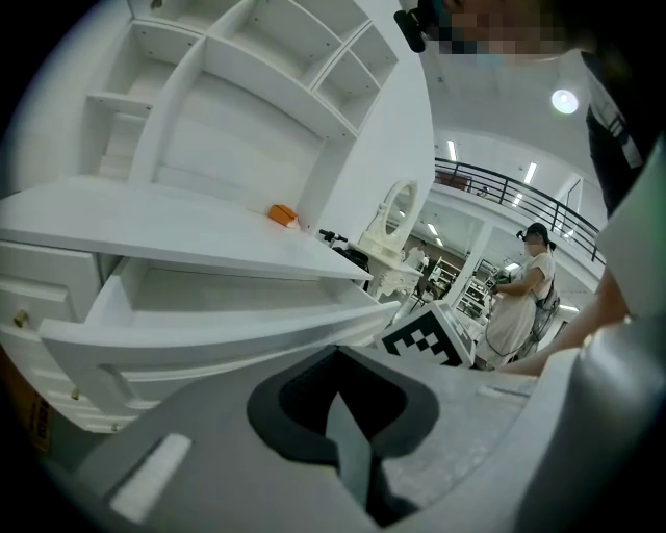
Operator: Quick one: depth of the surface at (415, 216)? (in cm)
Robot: 178 centimetres.
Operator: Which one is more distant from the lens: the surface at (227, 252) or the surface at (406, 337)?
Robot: The surface at (227, 252).
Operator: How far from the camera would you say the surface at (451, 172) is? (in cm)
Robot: 292 centimetres.
